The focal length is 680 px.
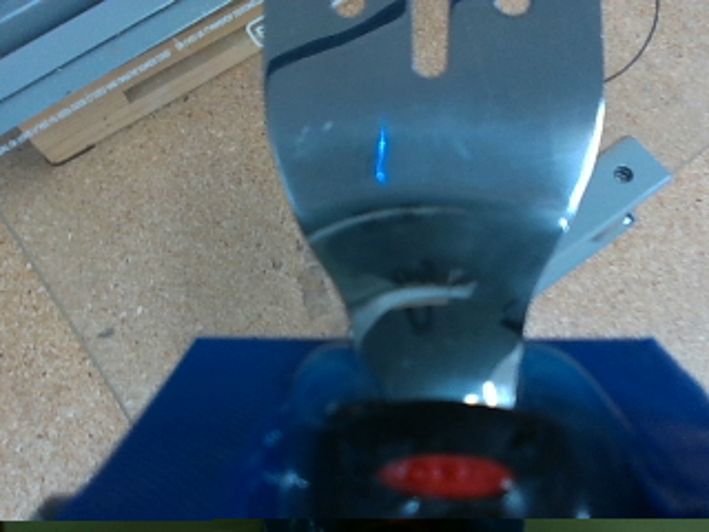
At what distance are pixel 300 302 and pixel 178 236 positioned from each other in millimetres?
63

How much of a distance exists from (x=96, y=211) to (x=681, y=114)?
27.7cm

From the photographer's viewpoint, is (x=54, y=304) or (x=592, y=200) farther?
(x=54, y=304)

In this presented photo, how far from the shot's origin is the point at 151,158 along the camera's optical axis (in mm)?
314

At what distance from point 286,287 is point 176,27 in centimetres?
11.3

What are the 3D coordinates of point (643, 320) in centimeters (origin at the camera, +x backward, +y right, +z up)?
(-29.0, 12.5, -4.3)

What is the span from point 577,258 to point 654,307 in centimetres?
4.6

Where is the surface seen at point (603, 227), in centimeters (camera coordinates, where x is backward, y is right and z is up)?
(-24.3, 8.9, -0.2)

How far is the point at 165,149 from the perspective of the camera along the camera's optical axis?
316 mm

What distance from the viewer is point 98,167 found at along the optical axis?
0.312 m

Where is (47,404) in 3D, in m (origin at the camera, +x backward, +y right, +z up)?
(-0.276, -0.127, -0.076)

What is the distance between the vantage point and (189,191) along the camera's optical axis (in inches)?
12.15

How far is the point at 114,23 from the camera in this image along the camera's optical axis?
255 millimetres

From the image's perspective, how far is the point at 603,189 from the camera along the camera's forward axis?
9.67 inches

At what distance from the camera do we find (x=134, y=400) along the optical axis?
0.905ft

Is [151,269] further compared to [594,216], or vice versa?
[151,269]

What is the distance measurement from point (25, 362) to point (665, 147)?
11.85 inches

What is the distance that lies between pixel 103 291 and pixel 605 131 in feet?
0.789

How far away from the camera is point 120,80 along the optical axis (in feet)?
0.835

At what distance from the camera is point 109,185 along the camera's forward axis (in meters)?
0.309

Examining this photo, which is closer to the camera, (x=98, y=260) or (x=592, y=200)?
(x=592, y=200)
